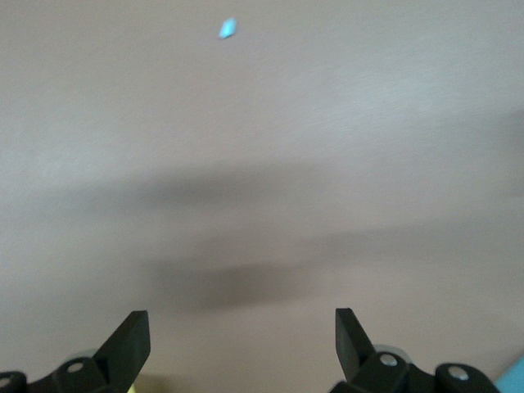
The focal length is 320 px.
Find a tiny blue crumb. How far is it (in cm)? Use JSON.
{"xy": [228, 29], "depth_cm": 23.5}
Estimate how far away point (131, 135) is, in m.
0.253
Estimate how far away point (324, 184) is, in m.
0.250
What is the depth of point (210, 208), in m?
0.259
